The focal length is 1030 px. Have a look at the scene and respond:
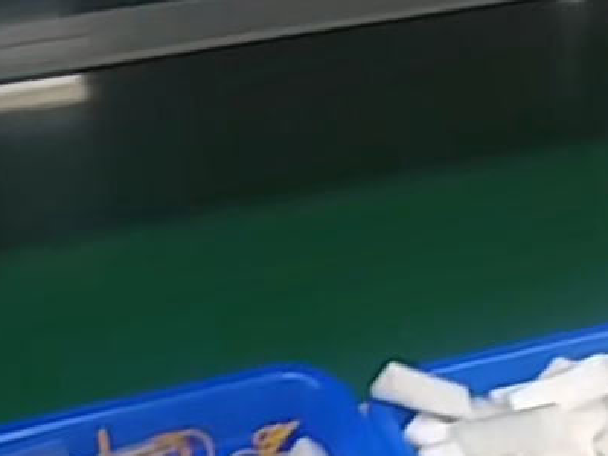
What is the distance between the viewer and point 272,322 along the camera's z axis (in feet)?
4.605

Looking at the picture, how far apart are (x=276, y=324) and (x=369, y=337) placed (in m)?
0.123

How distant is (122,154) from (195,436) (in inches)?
79.91

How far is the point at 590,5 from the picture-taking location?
178.2 cm

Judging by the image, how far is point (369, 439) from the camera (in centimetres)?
47.1

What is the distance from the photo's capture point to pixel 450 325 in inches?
53.57

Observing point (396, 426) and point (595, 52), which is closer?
point (396, 426)

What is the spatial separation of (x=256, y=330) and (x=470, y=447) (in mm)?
959

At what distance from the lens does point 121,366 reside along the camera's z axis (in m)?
1.457

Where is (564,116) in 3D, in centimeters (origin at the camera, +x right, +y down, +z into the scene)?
(44.7, -19.4, 187.8)

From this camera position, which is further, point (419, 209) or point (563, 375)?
point (419, 209)

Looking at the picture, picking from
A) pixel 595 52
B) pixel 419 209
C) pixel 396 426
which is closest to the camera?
pixel 396 426

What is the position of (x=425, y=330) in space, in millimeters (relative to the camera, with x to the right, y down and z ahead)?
(153, 131, 1366)

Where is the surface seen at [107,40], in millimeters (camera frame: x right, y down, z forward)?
(-413, -396, 2143)

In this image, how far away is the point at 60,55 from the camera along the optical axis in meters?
2.193

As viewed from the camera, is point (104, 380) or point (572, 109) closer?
point (104, 380)

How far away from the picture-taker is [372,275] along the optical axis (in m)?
1.383

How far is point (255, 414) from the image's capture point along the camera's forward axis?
500 millimetres

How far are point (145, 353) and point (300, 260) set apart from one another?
0.256 m

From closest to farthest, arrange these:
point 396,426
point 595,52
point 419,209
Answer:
point 396,426
point 419,209
point 595,52

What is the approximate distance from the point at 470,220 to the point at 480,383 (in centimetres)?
85.2

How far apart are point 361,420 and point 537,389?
0.259 feet

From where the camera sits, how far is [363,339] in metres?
1.383
